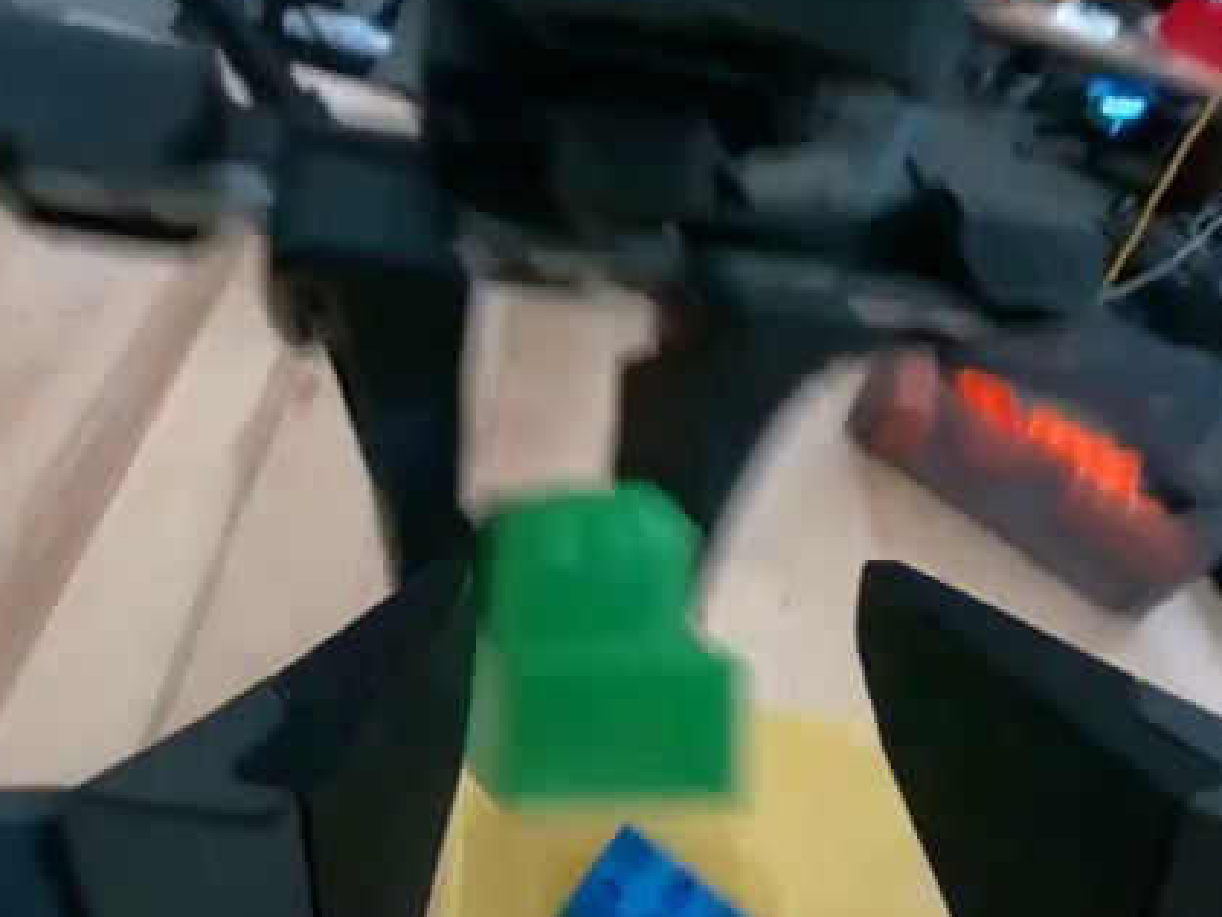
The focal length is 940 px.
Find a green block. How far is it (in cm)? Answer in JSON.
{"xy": [605, 689], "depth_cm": 12.2}
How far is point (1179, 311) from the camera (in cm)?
255.2
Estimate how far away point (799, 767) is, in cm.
33.5
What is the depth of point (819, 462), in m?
0.48
